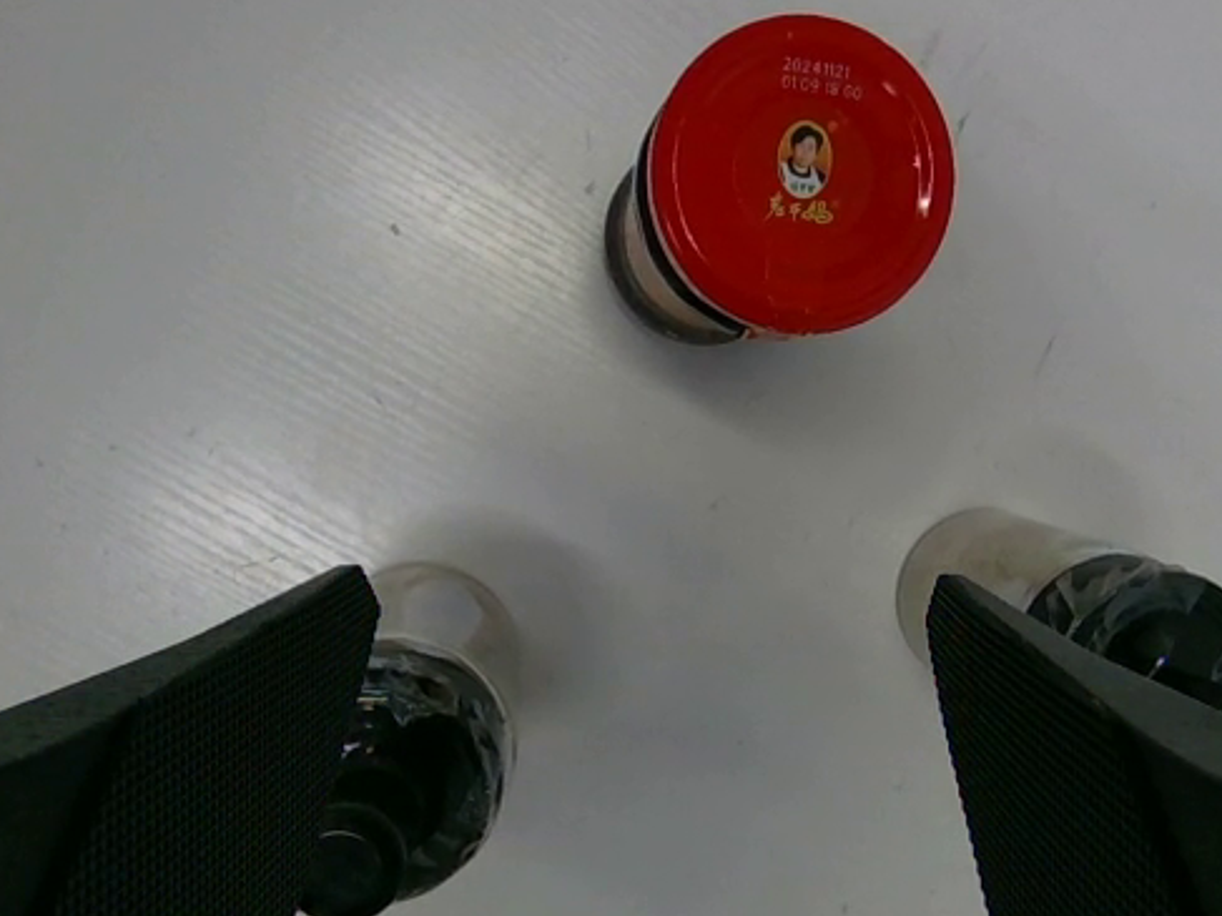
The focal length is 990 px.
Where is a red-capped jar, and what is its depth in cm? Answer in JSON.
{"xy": [784, 202], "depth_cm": 20.4}
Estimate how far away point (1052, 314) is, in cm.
35.6
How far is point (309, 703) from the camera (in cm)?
12.8
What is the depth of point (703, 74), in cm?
19.8
